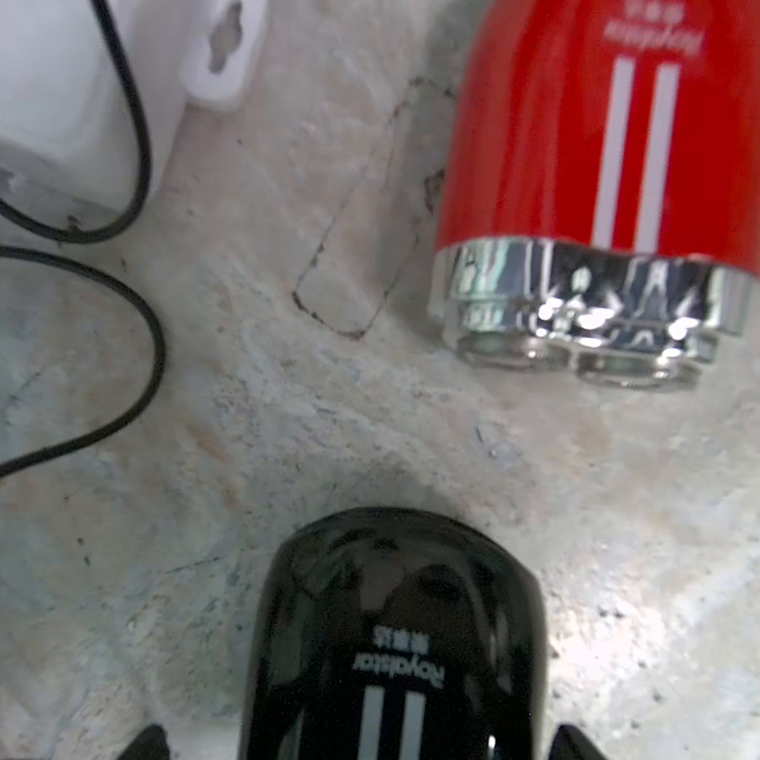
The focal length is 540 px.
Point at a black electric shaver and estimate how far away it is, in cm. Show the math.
Position in the image: (390, 680)
Opposite edges: (247, 700), (540, 728)
Size in pixels = sqrt((540 - 247)**2 + (728 - 700)**2) = 294 px
Physical size ~ 4.8 cm
Depth = focal length * physical size / size in pixels = 540 * 4.8 / 294 = 8.8 cm
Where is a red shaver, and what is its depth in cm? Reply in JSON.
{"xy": [608, 137], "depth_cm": 8.6}
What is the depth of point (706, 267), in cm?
8.6
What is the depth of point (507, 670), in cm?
8.7
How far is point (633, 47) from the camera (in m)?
0.086
